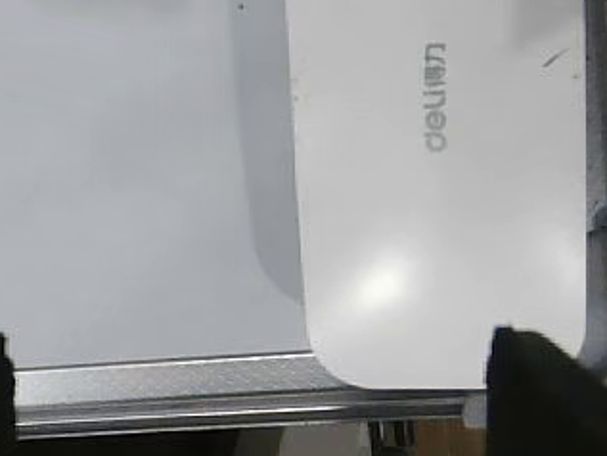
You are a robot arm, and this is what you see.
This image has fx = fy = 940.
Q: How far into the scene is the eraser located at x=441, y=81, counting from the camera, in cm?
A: Depth: 20.9 cm.
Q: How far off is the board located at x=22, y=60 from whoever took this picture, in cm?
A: Depth: 25.1 cm.
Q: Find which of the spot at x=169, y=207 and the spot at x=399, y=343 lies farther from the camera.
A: That would be the spot at x=169, y=207.
